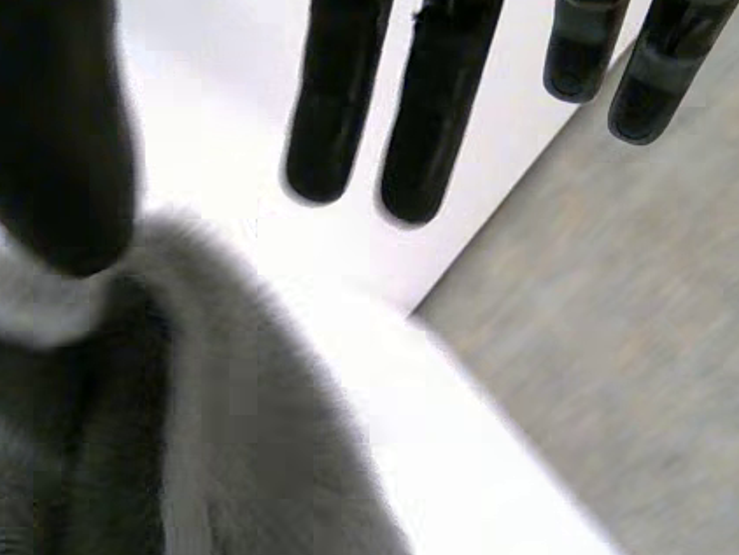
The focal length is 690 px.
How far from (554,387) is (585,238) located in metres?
0.174

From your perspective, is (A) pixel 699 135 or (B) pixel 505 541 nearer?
(B) pixel 505 541

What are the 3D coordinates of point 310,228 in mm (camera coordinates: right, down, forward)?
(-63, -53, 749)

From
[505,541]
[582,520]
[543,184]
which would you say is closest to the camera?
[505,541]

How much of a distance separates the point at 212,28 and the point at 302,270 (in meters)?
0.287

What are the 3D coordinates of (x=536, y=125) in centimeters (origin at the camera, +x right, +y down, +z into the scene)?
(19.8, -18.0, 82.3)

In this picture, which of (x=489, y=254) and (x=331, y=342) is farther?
(x=489, y=254)

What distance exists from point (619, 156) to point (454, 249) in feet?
0.728

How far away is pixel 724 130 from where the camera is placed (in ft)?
2.365

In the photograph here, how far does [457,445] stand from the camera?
62.3cm

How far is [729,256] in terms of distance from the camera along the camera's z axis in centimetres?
67.6

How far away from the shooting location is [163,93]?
57.9 centimetres

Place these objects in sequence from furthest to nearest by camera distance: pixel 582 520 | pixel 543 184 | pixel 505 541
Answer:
1. pixel 543 184
2. pixel 582 520
3. pixel 505 541

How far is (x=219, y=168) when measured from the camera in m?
0.652

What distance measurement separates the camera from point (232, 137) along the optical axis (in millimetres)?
639

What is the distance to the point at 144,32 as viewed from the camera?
1.774 ft

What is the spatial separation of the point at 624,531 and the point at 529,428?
14.5 cm

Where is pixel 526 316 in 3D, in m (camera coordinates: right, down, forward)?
(0.183, 0.045, 0.809)

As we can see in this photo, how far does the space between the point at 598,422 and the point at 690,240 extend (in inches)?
8.23

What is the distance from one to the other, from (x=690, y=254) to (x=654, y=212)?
66mm

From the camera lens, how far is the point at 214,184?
659 mm

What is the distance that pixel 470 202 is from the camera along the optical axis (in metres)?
0.843

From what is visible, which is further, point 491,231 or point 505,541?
point 491,231
